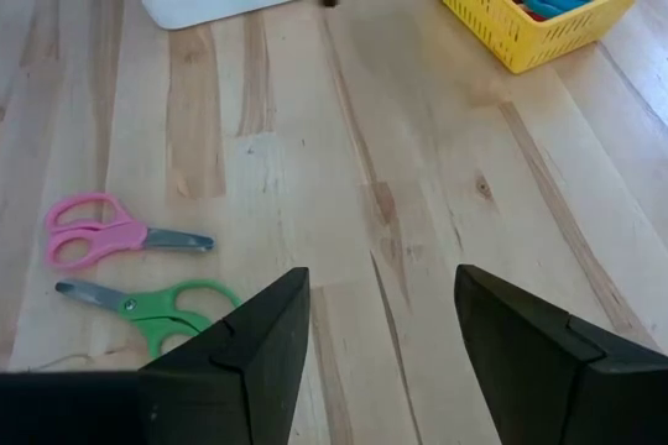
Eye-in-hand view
How far left or right should I steer the arm to line up with the yellow basket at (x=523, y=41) in centimeters?
Answer: Roughly 10.9 cm to the right.
Estimate the straight-line distance from the gripper tips to the green scissors. (in centimeters)
Answer: I'd put it at 18.8 cm.
Along the tool's pointing axis, how far past the tip is the yellow basket in centimeters?
Answer: I'd say 21.2 cm.
Does the hand have to go higher or lower in its camera image to point at the yellow basket?
Answer: Go up to aim at the yellow basket.
